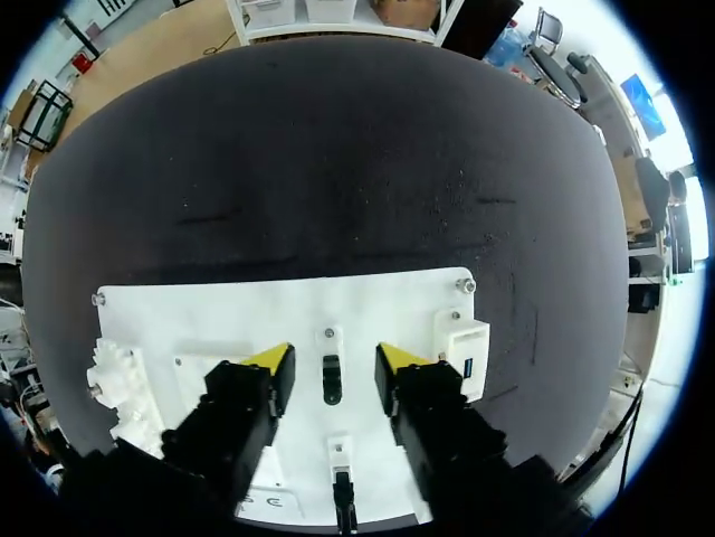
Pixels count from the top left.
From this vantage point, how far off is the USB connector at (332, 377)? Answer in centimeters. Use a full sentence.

The distance between the lens and the USB connector at (332, 377) is 11 centimeters.

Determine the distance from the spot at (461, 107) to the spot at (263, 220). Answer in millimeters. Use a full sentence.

The actual distance between the spot at (461, 107) and the spot at (263, 220) is close to 182 millimeters.

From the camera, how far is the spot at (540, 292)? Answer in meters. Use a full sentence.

From the viewpoint of this photo, the spot at (540, 292) is 0.15 meters away.

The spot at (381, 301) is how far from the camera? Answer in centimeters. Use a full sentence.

Along the camera's viewing axis, the spot at (381, 301) is 13 centimeters out.

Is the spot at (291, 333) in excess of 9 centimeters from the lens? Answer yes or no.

yes

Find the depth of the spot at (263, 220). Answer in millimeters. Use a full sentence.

Measured from the camera, the spot at (263, 220) is 135 millimeters away.

